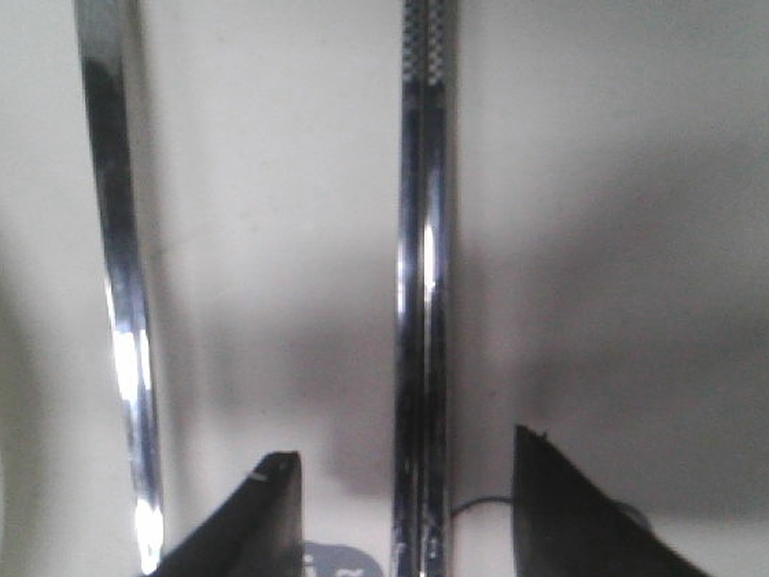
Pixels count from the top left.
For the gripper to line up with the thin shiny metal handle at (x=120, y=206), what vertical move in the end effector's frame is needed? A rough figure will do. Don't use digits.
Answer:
forty-five millimetres up
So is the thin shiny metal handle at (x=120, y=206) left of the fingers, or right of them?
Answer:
left
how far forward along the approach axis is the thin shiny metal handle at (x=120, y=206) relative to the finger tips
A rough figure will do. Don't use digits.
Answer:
twenty-five millimetres
